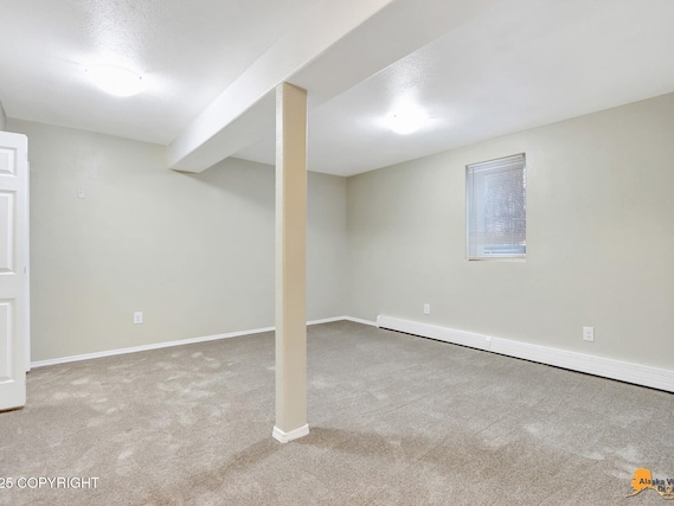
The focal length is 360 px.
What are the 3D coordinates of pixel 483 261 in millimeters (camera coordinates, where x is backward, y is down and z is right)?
(-4103, 96, 1706)

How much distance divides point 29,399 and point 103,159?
2.45 m

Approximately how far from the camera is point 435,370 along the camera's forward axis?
3.36m

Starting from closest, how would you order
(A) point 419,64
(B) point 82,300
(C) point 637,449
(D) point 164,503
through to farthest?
(D) point 164,503 < (C) point 637,449 < (A) point 419,64 < (B) point 82,300

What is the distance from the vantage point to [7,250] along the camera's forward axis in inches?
102

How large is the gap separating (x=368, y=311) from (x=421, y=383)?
2.60m

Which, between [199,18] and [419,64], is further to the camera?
[419,64]

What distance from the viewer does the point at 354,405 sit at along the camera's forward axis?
2.58 metres

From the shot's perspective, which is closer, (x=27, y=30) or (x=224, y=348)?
(x=27, y=30)

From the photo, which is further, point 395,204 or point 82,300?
point 395,204

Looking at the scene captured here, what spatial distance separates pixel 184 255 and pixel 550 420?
161 inches

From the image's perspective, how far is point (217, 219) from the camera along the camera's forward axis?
4737 mm

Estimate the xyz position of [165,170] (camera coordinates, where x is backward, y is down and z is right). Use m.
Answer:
(-4.35, -0.99, -2.04)

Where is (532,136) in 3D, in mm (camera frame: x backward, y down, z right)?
(-3647, -1200, 2025)

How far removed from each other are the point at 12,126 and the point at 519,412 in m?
5.05

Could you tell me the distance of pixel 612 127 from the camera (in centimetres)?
310

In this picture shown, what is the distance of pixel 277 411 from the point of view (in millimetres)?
2159

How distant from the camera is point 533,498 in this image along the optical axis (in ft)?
5.18

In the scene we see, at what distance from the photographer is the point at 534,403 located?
260cm

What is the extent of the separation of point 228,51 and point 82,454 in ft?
8.33

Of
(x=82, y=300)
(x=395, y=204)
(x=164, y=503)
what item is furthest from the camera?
(x=395, y=204)

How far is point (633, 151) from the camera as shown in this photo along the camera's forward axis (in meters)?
2.99

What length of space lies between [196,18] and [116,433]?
2.49 m
